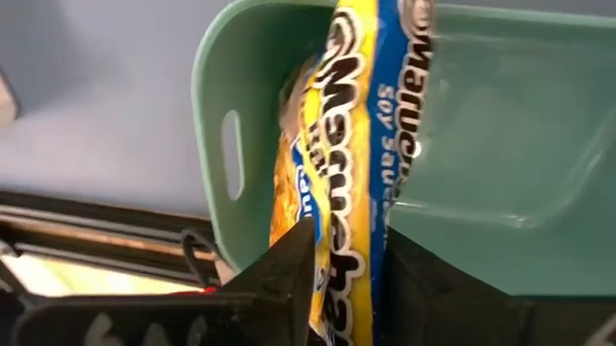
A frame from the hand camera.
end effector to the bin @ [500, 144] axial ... 7 cm.
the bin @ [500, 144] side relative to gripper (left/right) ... Right.
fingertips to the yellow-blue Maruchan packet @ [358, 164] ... 4 cm.
